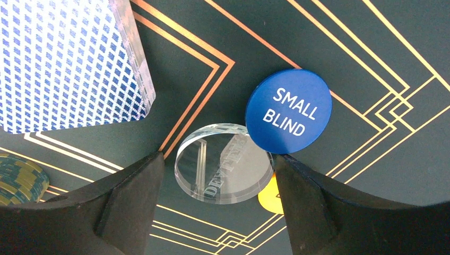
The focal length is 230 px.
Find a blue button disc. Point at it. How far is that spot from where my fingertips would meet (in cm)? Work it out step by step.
Where the fingertips would meet: at (218, 155), depth ≈ 14.9 cm
Blue button disc: at (288, 112), depth ≈ 12.3 cm
Ahead = object depth - fingertip depth = 12.3 - 14.9 = -2.6 cm
Right of the fingertips ≈ 3.8 cm
Down from the fingertips ≈ -2.6 cm
Distance = sqrt(ahead^2 + right^2 + down^2) = sqrt((-2.6)^2 + 3.8^2 + (-2.6)^2) = 5.3 cm
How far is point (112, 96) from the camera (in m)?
0.092
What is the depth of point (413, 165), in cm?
16.3
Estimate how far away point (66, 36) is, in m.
0.078
